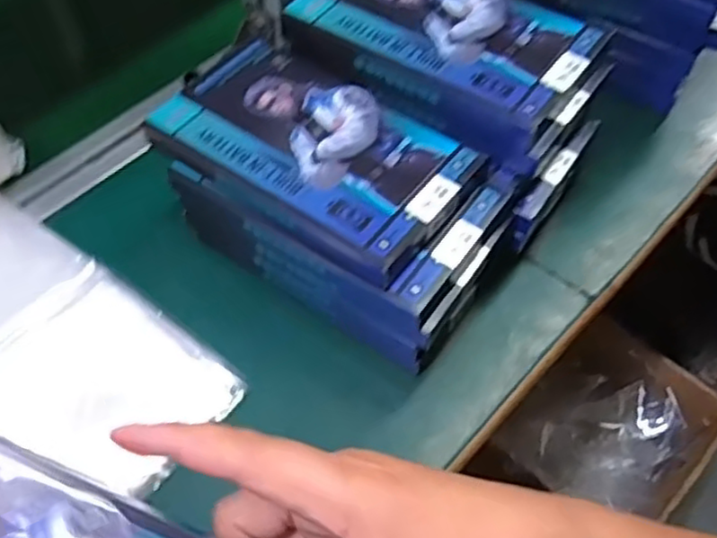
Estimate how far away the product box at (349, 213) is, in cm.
37.7
